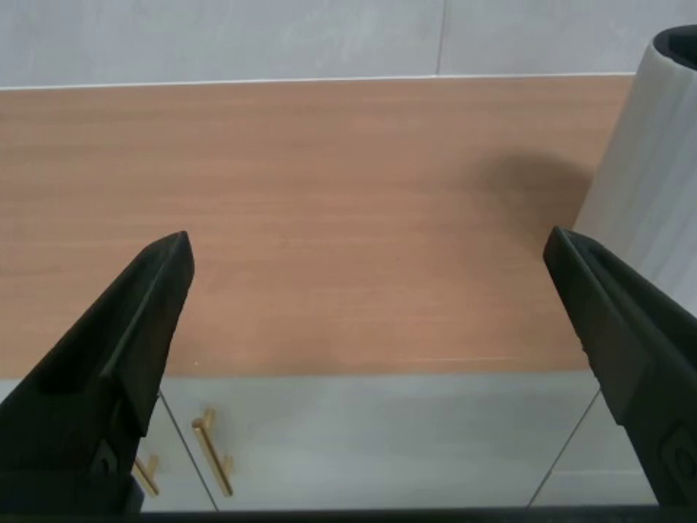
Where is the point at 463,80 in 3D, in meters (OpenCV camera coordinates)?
(0.204, -0.319, 0.829)

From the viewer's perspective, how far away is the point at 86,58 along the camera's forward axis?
77.4 centimetres

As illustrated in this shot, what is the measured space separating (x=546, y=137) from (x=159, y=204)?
524 millimetres

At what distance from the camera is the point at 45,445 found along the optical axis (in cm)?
6.6

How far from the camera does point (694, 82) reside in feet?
0.982

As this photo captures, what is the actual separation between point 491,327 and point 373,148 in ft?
1.069

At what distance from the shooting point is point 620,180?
14.64 inches

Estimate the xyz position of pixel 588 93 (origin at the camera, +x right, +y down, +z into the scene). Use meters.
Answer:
(0.402, -0.280, 0.784)

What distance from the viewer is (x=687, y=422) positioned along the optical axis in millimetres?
77

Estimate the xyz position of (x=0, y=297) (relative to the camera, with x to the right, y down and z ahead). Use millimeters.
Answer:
(-322, 33, 419)

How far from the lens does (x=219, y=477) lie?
0.488 m

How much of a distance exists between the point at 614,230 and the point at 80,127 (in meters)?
0.707

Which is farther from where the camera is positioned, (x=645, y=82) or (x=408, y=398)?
(x=408, y=398)

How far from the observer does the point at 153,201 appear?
53.3 cm

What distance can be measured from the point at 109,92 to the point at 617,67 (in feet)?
2.919

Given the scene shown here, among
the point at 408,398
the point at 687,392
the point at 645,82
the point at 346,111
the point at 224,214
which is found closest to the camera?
the point at 687,392

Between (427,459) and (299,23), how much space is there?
2.219 ft

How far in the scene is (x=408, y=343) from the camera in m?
0.382

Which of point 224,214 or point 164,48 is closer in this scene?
point 224,214

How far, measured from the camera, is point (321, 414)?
43.3 centimetres

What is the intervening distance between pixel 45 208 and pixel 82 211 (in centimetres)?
4.6

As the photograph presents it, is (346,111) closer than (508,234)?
No

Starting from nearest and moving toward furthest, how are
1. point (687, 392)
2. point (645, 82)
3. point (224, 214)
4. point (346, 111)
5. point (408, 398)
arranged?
point (687, 392) < point (645, 82) < point (408, 398) < point (224, 214) < point (346, 111)
